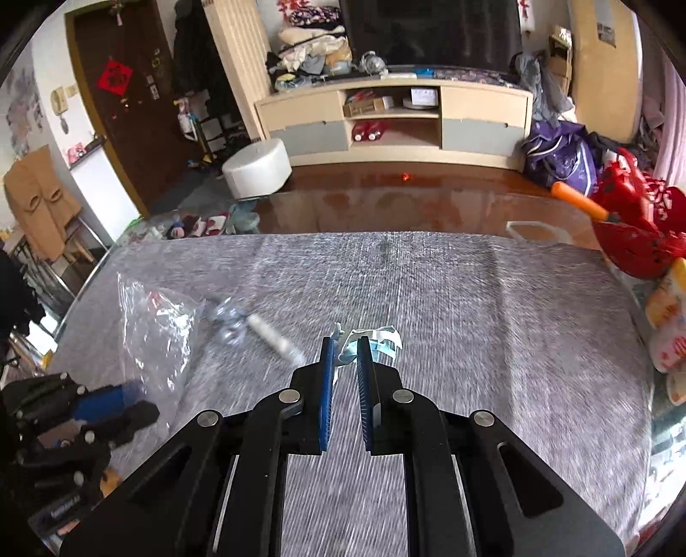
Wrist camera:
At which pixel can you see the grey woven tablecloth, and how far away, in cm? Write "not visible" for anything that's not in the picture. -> (472, 309), 24 cm
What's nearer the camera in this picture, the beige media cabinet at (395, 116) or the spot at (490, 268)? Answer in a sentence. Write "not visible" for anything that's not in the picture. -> Checking the beige media cabinet at (395, 116) against the spot at (490, 268), the one with less depth is the spot at (490, 268).
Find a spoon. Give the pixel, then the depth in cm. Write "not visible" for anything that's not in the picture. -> not visible
